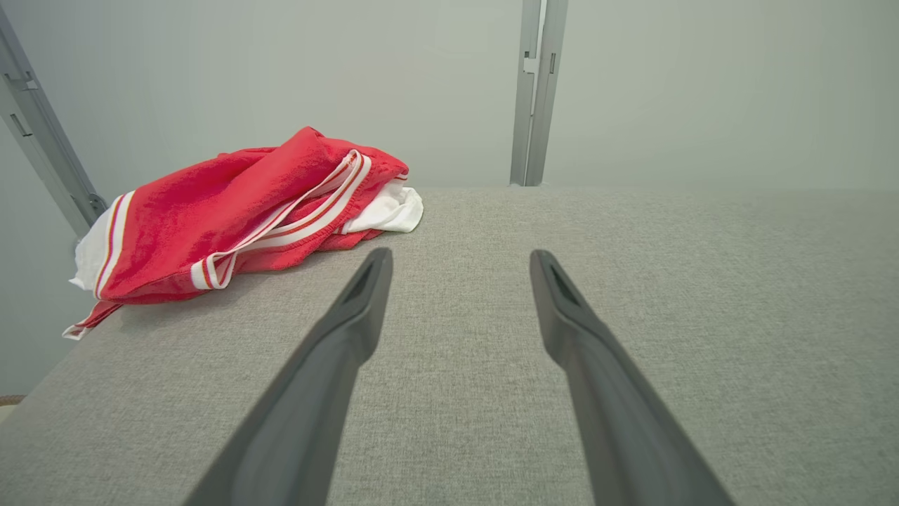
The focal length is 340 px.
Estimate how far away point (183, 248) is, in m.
0.265
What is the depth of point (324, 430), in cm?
6.3
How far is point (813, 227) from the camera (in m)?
0.347
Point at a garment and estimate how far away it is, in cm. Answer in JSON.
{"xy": [267, 204], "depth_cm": 29.0}
